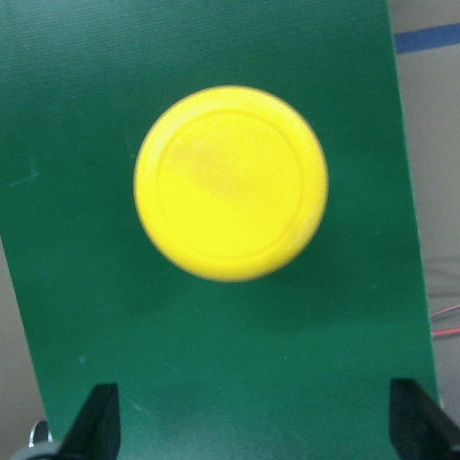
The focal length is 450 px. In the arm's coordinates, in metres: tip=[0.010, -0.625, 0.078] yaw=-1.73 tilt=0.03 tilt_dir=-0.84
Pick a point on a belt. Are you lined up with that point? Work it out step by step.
Belt: at (255, 430)
Going straight down, the gripper lands at: (249, 379)
Error right in the picture: about 0.001 m
Error up in the picture: about -0.021 m
Picture right, in the arm's axes = (cos(yaw), sin(yaw)) = (cos(-1.73), sin(-1.73)) = (-0.159, -0.987)
Picture up, in the arm's axes = (-sin(yaw), cos(yaw)) = (0.987, -0.159)
Move = error right * picture right + error up * picture up = 0.001 * (-0.159, -0.987) + (-0.021) * (0.987, -0.159) = (-0.021, 0.002) m
New position = tip + move = (0.010, -0.625) + (-0.021, 0.002) = (-0.011, -0.623) m
Length of the move = sqrt((-0.021)^2 + 0.002^2) = 0.021 m
Lined up (within 0.02 m)? 0.021 >= 0.02, so no
